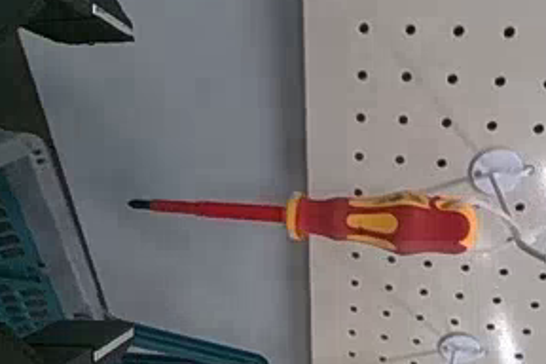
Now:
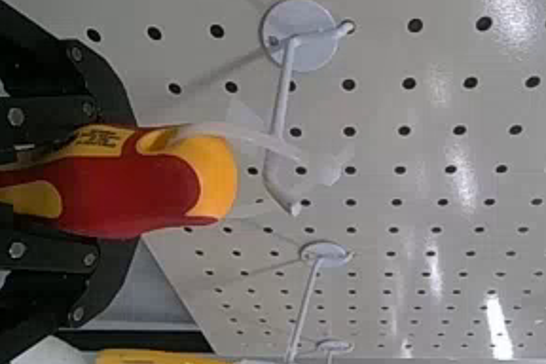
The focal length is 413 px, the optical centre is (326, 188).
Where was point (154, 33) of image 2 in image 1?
[400, 159]
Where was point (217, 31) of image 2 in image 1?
[441, 163]
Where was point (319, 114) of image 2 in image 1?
[493, 226]
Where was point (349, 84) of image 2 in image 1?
[520, 207]
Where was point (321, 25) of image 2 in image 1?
[512, 167]
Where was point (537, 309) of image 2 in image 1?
out of view
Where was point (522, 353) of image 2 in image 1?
out of view
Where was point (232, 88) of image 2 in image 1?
hidden
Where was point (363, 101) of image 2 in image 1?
[527, 220]
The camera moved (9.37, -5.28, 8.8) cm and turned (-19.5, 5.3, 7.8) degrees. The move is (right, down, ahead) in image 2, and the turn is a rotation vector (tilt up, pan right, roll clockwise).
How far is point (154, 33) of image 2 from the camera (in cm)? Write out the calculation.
Same point in image 1: (400, 159)
Lens distortion: small
With the camera's turn undone = (400, 159) rotated by (19.5, -5.3, -7.8) degrees = (351, 2)
Shift in x = 351 - 154 = 197 px
Pixels from centre = 351 - 326 = 25 px
Depth = (focal length * move right - pixels from centre * move ahead) / shift = (413 * 9.37 - 25 * 8.8) / 197 = (3869.81 - 220) / 197 = 3649.81 / 197 = 18.5 cm
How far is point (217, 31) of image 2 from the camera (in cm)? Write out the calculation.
Same point in image 1: (441, 163)
Lens distortion: small
With the camera's turn undone = (441, 163) rotated by (19.5, -5.3, -7.8) degrees = (394, 1)
Shift in x = 394 - 217 = 177 px
Pixels from centre = 394 - 326 = 68 px
Depth = (focal length * move right - pixels from centre * move ahead) / shift = (413 * 9.37 - 68 * 8.8) / 177 = (3869.81 - 598.4) / 177 = 3271.41 / 177 = 18.5 cm
